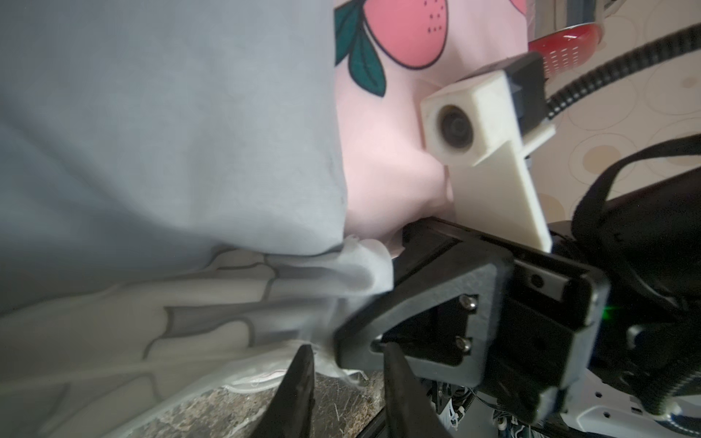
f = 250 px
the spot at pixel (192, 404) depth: 6 inches.
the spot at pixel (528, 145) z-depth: 4 inches.
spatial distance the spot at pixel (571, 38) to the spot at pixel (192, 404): 23 inches.
